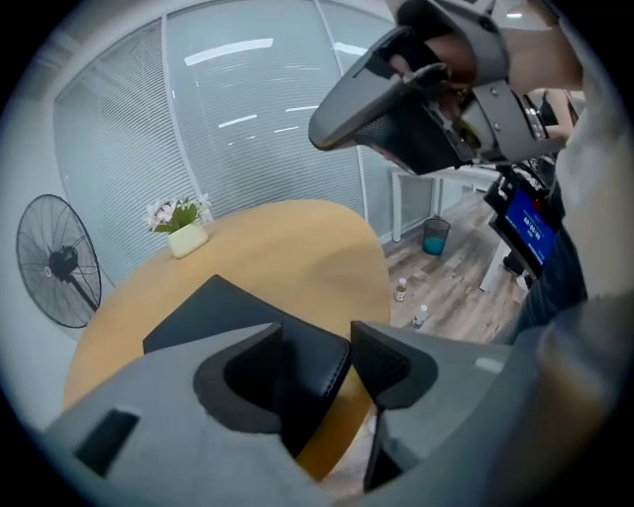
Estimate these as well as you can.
> Which is the far one, the point at (446,191) or the blue bin located at (435,237)? Reply in plain English.
The point at (446,191), by depth.
> Need depth of the point at (192,303) from the camera. Give it in centimeters. Reply in plain English.
Roughly 14.9 centimeters from the viewpoint.
> If I'm looking through this camera, how far away is the point at (244,262) (centimeters)? Reply in plain English.
The camera is 24.7 centimeters from the point at (244,262).
> depth from camera for the point at (428,148)
Give it in centimeters. Reply in plain English.
That's 8.4 centimeters.
